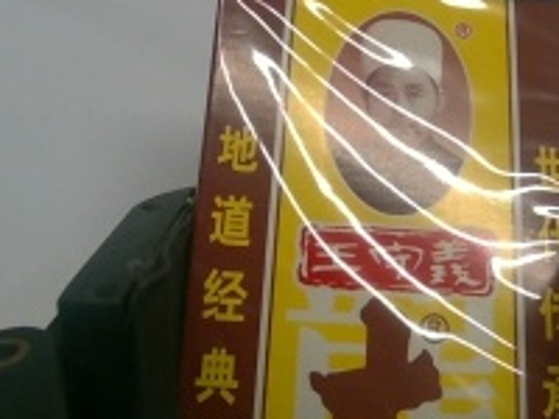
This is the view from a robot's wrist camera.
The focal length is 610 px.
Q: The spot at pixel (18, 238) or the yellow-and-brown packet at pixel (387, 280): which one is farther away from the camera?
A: The spot at pixel (18, 238)
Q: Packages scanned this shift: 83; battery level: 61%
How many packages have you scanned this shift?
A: 83 packages
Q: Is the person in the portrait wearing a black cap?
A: No, the cap in the portrait is white or pale.
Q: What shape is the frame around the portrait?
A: The portrait sits in an oval frame.
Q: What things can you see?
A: A shiny-wrapped package and a dark green object
